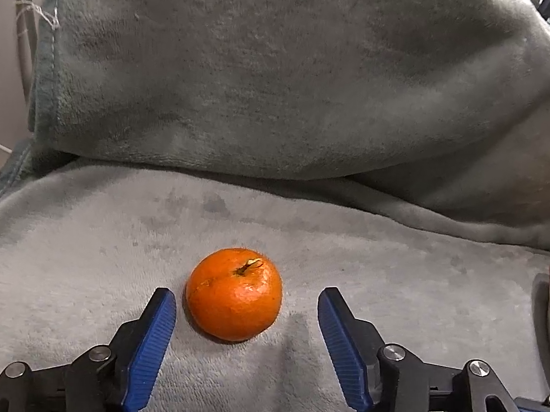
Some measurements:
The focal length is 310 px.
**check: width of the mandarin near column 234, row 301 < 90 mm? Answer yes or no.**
yes

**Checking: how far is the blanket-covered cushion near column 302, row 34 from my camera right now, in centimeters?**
13.2 cm

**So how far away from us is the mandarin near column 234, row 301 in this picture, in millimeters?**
113 mm

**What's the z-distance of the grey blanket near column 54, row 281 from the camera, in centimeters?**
12.0 cm

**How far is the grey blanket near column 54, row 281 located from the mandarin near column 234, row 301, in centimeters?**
8.5 cm

